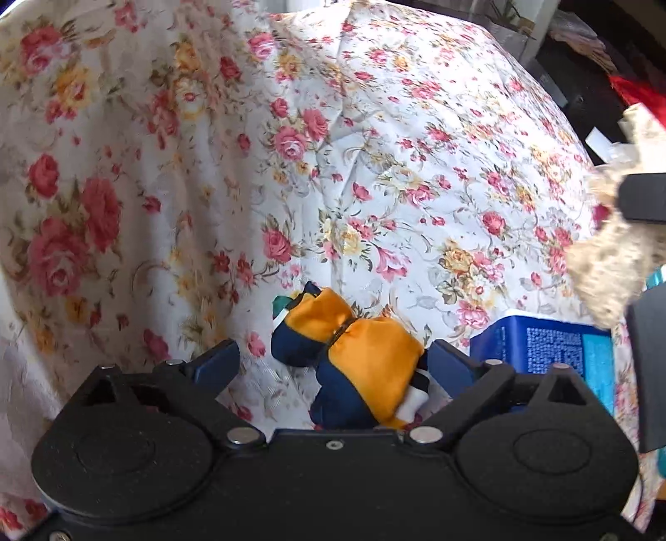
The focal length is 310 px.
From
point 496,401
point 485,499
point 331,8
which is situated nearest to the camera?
point 485,499

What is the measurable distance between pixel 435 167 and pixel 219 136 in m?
0.178

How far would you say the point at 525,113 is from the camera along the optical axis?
29.5cm

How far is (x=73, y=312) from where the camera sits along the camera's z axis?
0.278 feet

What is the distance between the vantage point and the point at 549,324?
137 mm

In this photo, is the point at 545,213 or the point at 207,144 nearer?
the point at 207,144

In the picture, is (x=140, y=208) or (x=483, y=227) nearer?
(x=140, y=208)

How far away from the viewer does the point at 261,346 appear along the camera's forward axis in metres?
0.177

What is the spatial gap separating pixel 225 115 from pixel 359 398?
0.594 ft

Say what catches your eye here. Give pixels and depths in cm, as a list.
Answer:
- blue box (550, 346): 13.2 cm
- floral cloth (375, 166): 23.8 cm
- orange-and-navy plush toy (358, 354): 12.4 cm

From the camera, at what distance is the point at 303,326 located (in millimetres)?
148

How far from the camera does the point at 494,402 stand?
2.77 inches

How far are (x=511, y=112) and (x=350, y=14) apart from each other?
0.258 metres

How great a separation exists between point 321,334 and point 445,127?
0.821ft

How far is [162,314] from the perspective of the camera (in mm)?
129

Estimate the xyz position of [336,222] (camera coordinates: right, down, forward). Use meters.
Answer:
(0.000, -0.035, 0.221)

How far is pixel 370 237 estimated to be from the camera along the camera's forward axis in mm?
220

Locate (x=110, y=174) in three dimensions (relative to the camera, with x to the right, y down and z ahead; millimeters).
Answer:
(-94, -41, 101)
